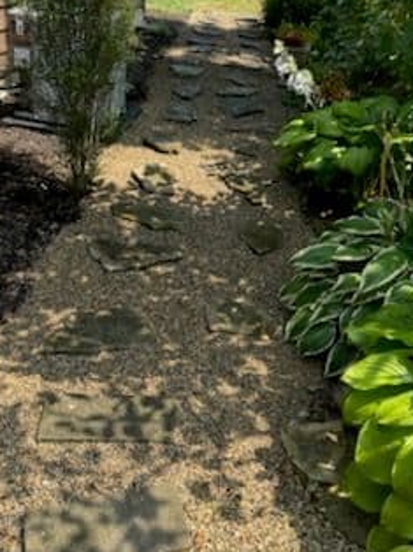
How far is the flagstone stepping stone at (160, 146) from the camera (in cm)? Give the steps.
Edge pixels: (141, 141), (179, 152)
True span ≈ 33.0 cm
Apparent span = √((179 − 141)² + (152 − 141)²) = 40 px
Focal length ≈ 640 px
Distance = focal length × true span ÷ apparent span = 640 × 33.0 ÷ 40 = 528.0 cm
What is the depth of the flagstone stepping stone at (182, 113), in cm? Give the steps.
Edge pixels: (166, 111), (197, 117)
True span ≈ 30.1 cm
Apparent span = √((197 − 166)² + (117 − 111)²) = 32 px
Distance = focal length × true span ÷ apparent span = 640 × 30.1 ÷ 32 = 602.0 cm
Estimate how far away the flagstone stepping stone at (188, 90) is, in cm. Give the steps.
Edge pixels: (172, 91), (200, 91)
True span ≈ 29.9 cm
Apparent span = 200 − 172 = 28 px
Distance = focal length × true span ÷ apparent span = 640 × 29.9 ÷ 28 = 683.4 cm
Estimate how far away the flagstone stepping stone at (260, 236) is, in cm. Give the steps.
Edge pixels: (242, 238), (283, 238)
True span ≈ 26.1 cm
Apparent span = 283 − 242 = 41 px
Distance = focal length × true span ÷ apparent span = 640 × 26.1 ÷ 41 = 407.4 cm
